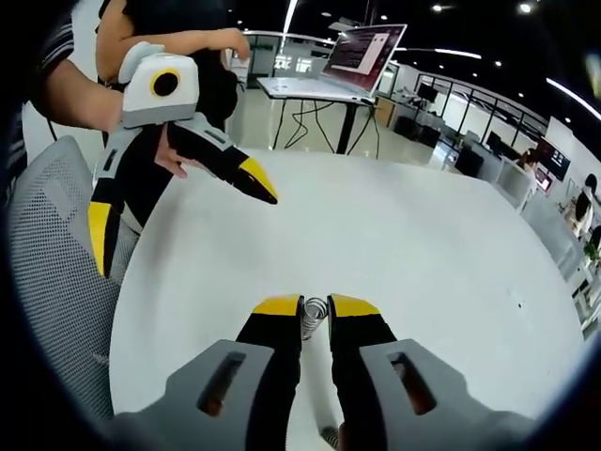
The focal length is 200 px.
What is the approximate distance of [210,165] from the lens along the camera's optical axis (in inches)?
6.17

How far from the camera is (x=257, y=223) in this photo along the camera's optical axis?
0.259 metres

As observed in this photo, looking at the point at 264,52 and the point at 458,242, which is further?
the point at 264,52

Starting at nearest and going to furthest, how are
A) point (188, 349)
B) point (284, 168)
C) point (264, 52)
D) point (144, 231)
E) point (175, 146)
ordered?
point (188, 349) < point (175, 146) < point (144, 231) < point (284, 168) < point (264, 52)

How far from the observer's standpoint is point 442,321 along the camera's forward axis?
0.175 m

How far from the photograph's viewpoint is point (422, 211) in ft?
1.202

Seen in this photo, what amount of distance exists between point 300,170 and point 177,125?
0.945 feet

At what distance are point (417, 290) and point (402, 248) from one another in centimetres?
7.4

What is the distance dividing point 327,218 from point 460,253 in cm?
26.1

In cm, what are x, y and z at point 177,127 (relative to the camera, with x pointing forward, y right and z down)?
(13.6, -11.8, -8.1)

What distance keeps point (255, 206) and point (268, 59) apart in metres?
5.230

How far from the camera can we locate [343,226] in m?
0.284

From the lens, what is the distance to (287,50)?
3623 mm

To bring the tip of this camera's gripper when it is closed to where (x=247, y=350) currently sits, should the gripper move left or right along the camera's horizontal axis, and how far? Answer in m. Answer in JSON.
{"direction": "left", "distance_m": 0.025}

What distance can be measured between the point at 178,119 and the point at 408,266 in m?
0.316

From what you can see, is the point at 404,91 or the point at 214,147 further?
the point at 404,91

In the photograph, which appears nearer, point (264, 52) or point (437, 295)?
point (437, 295)

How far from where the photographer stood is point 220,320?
0.148m

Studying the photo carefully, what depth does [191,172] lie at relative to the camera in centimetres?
33.2

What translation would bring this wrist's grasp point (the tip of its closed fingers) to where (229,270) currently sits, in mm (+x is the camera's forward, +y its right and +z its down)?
(68, -88, -6)

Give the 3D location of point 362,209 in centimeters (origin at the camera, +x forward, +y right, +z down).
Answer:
(32.8, 9.1, -1.2)

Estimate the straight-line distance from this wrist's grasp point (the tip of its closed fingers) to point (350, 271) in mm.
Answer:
107

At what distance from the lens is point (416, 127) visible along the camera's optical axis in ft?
12.527

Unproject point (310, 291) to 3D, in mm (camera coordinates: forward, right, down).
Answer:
(192, 1, 76)

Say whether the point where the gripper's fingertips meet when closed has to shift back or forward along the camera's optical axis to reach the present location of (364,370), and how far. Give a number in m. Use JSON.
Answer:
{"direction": "back", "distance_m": 0.080}

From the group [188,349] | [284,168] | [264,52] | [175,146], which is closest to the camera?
[188,349]

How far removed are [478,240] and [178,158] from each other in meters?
0.559
